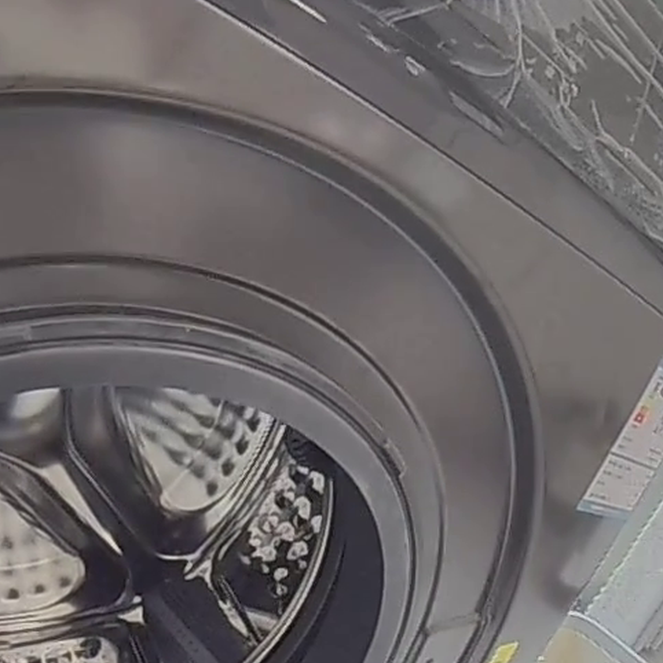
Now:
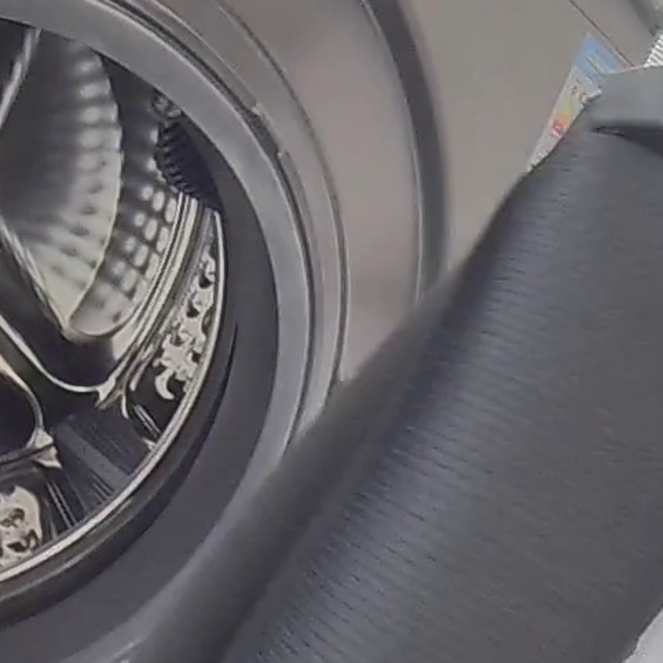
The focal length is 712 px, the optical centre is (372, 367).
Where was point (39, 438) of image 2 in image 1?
[127, 597]
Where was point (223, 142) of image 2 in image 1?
[350, 464]
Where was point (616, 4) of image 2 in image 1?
out of view
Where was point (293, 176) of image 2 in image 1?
[408, 488]
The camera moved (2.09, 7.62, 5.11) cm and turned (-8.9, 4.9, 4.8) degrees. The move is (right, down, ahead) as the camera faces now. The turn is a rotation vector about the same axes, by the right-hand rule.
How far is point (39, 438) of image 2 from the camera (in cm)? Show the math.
Same point in image 1: (127, 597)
Lens distortion: too large to triangulate
Estimated depth ≈ 56.7 cm
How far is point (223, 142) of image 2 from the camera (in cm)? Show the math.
Same point in image 1: (350, 464)
Lens distortion: too large to triangulate
Estimated depth ≈ 23.7 cm
